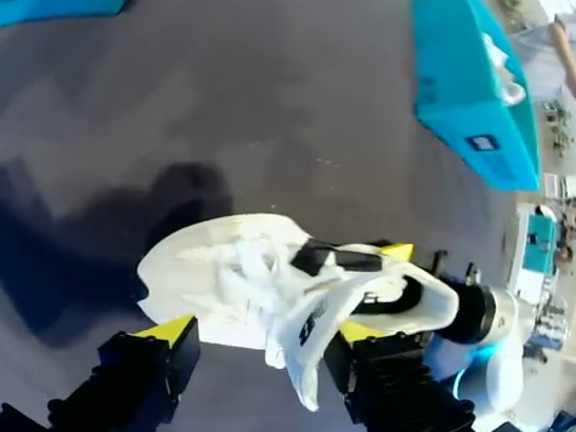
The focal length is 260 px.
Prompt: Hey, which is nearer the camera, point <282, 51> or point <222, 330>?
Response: Point <222, 330>

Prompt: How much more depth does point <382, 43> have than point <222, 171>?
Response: ~77 millimetres

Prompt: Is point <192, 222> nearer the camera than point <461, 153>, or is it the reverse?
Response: Point <192, 222>

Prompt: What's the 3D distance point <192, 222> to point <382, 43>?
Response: ~354 millimetres

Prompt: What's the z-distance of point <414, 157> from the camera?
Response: ~328 millimetres

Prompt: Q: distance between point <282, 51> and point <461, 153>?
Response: ~352 millimetres

